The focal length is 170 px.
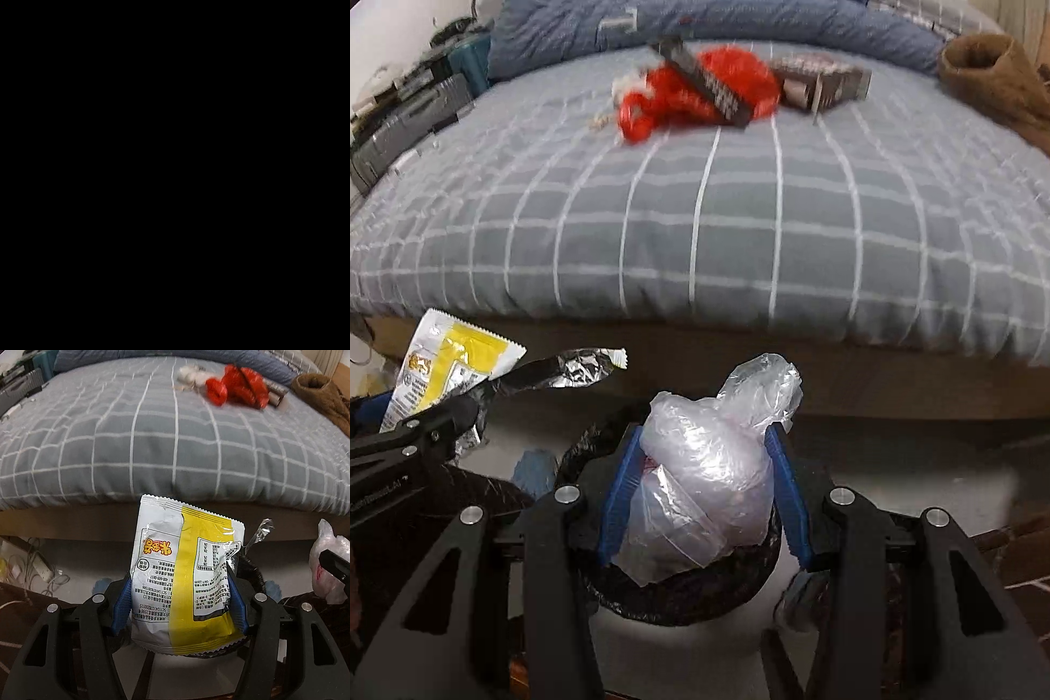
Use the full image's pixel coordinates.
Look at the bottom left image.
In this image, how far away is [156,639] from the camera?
76 mm

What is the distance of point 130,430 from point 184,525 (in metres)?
0.13

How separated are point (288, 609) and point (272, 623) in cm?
2.3

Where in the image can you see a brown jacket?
(326, 395)

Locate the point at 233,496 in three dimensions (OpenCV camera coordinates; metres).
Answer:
(0.070, -0.035, 0.190)

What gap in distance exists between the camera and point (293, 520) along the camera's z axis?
0.945 ft

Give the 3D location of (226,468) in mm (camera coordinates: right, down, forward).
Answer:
(56, -63, 170)

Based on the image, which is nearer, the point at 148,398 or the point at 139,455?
the point at 139,455

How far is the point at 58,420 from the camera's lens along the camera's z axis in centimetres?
17.5

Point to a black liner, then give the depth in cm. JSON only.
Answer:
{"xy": [255, 573], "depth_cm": 36.2}

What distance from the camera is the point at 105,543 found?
0.64 m

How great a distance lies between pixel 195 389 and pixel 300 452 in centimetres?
22.0

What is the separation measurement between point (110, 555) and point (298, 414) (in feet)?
2.64

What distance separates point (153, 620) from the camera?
0.271 ft

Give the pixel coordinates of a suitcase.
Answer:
(5, 404)

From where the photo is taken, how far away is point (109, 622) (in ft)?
0.20

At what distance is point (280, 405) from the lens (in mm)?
242

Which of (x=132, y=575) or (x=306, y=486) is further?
(x=306, y=486)

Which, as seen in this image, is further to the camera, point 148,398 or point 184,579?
point 148,398

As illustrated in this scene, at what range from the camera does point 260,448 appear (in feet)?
0.56
